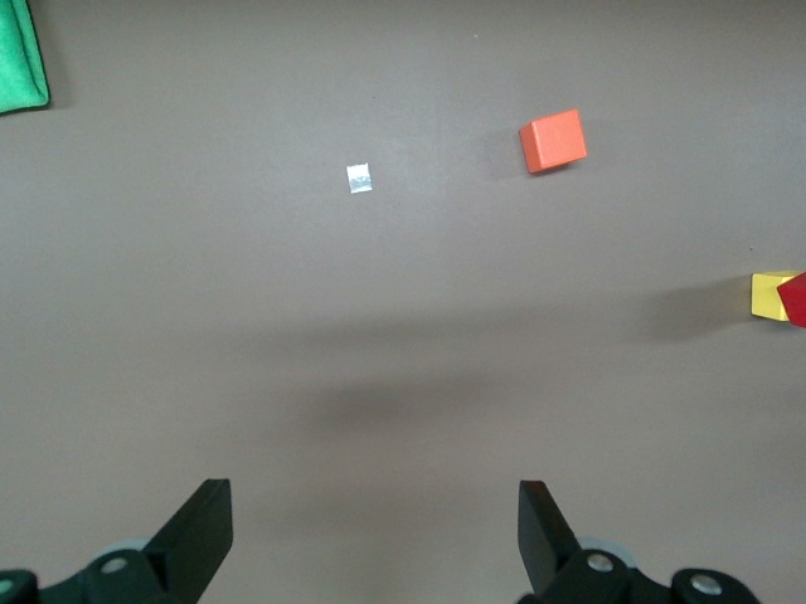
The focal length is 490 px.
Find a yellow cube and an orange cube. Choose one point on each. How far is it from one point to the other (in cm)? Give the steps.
Yellow cube: pixel (765, 305), depth ~ 56.2 cm
Orange cube: pixel (552, 139), depth ~ 49.5 cm
Difference in the image plane ~ 31.7 cm
Depth difference = 56.2 - 49.5 = 6.7 cm
Straight-line distance = sqrt(difference in the image plane**2 + depth difference**2) = sqrt(31.7**2 + 6.7**2) = 32.4 cm
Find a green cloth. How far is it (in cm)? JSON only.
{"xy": [23, 84], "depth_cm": 50.2}
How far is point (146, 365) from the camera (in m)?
0.570
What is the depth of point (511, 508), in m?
0.611
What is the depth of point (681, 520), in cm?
62.1
